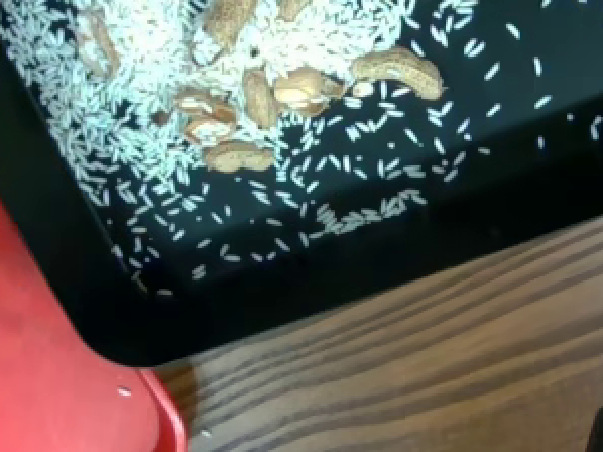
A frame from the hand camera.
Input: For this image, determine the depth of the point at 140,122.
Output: That's 24.9 cm.
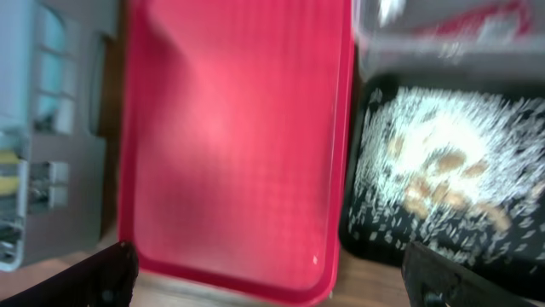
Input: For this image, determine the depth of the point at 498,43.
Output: That's 21.4 cm.
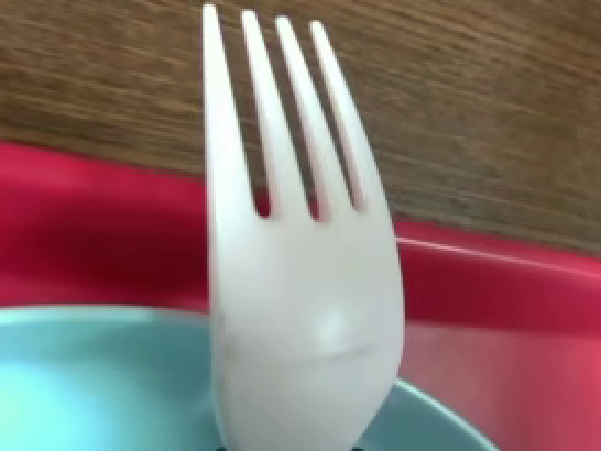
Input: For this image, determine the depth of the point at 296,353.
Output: That's 8.4 cm.
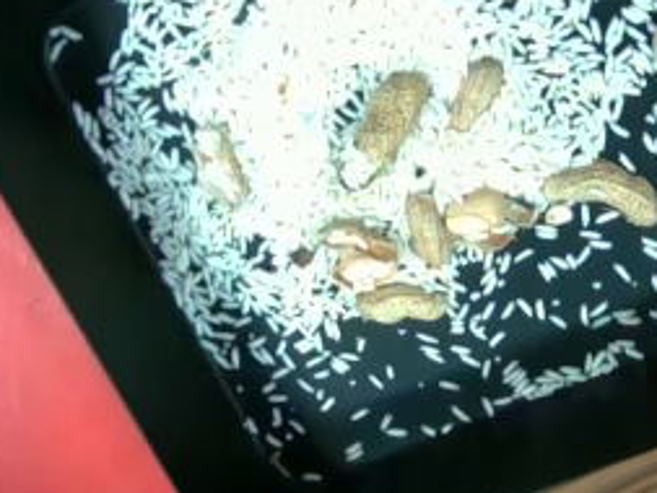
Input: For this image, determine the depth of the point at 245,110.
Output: That's 25.3 cm.
